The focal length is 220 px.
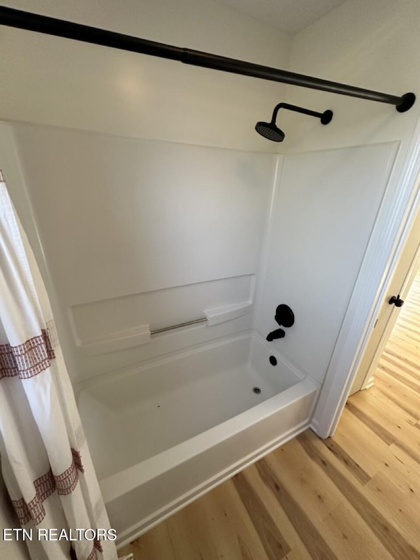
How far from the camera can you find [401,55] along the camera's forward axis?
2.97ft

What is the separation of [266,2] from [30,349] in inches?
68.4

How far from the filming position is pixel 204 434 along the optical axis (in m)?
1.18

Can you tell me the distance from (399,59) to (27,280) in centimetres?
156

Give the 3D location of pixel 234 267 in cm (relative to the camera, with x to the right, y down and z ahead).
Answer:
(19, -10, 172)

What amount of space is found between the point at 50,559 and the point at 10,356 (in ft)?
2.25

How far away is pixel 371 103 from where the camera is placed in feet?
3.33

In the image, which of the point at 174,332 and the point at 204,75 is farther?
the point at 174,332

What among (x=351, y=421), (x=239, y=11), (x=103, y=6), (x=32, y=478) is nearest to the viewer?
(x=32, y=478)

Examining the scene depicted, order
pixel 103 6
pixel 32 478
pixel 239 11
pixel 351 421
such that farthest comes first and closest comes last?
pixel 351 421
pixel 239 11
pixel 103 6
pixel 32 478

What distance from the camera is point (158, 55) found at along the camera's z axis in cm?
59

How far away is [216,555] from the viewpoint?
104 centimetres

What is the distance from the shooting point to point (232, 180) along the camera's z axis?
145 centimetres

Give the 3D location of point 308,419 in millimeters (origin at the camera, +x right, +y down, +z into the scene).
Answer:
(705, 994, 1604)

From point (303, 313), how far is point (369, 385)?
1122mm

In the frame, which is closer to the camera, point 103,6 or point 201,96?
point 103,6

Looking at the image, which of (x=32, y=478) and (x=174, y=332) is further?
(x=174, y=332)

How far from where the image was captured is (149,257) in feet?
4.56

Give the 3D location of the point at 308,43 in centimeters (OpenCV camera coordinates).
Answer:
(54, -130, 123)

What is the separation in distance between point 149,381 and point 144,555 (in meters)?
0.84

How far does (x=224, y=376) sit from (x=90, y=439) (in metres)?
1.05

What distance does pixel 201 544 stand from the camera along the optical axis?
42.1 inches

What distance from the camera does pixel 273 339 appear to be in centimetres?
170
